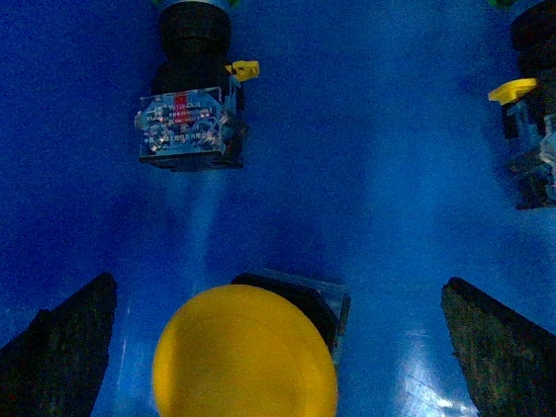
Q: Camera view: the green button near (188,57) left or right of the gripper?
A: left
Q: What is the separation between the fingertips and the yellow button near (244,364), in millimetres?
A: 29
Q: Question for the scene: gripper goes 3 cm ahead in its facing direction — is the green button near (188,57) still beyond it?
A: yes
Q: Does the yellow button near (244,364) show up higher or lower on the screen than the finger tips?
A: lower
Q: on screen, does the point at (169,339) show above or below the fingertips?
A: below
